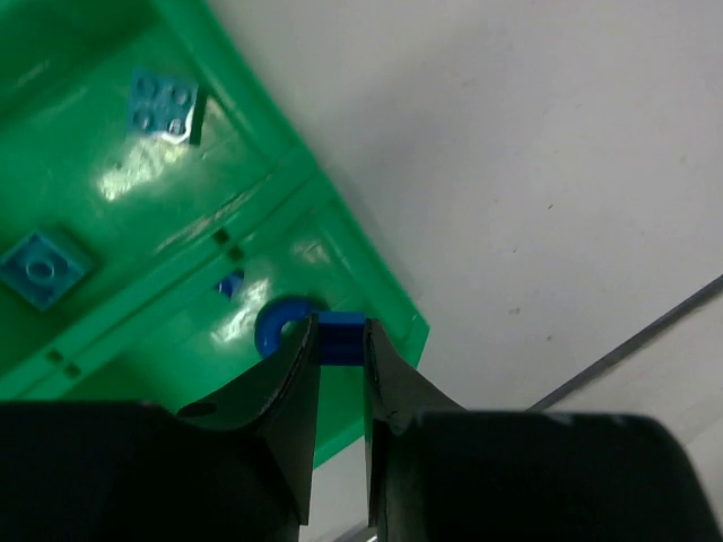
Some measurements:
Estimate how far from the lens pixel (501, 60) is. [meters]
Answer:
0.271 meters
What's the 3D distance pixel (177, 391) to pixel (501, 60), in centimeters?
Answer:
29.3 centimeters
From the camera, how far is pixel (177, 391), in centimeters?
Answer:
28.6 centimeters
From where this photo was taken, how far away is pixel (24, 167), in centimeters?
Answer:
23.3 centimeters
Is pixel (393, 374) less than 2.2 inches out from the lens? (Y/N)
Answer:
N
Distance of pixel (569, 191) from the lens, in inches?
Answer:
12.0 inches
